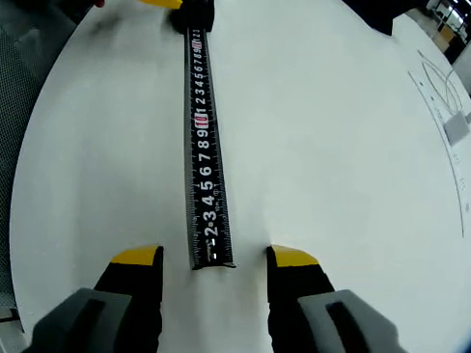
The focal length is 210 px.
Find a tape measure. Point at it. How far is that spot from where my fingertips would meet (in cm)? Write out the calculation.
Where the fingertips would meet: pixel (214, 245), depth ≈ 12.5 cm
Tape measure: pixel (207, 209), depth ≈ 12.3 cm
Ahead = object depth − fingertip depth = 12.3 − 12.5 = -0.2 cm
Right of the fingertips ≈ -0.4 cm
Down from the fingertips ≈ -2.6 cm
Distance = √(ahead² + right² + down²) = √((-0.2)² + (-0.4)² + (-2.6)²) = 2.6 cm
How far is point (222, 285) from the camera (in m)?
0.116
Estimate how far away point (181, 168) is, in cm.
15.0
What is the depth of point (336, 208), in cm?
13.4
